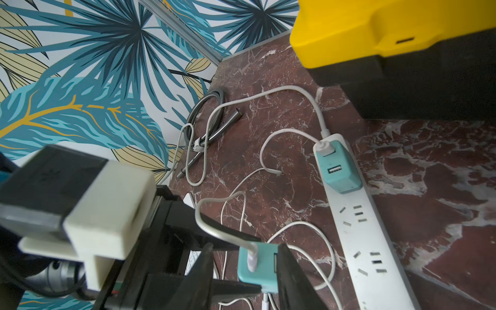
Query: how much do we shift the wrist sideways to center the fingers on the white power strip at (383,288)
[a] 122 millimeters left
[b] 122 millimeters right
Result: b
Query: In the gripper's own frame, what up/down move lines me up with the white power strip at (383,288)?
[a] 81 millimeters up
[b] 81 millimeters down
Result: b
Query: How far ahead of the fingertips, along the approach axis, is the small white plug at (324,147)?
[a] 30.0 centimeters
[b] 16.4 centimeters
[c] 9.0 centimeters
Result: c
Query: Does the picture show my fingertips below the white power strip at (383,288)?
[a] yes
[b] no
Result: b
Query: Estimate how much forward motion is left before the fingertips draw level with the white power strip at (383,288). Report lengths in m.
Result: 0.025 meters
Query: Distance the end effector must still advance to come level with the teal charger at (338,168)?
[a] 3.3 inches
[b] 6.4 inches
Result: a
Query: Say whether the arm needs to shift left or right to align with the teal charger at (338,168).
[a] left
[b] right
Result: b
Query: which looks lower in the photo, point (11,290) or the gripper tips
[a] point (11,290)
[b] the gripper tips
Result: a
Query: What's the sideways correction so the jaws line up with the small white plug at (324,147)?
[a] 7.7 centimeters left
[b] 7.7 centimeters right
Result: b
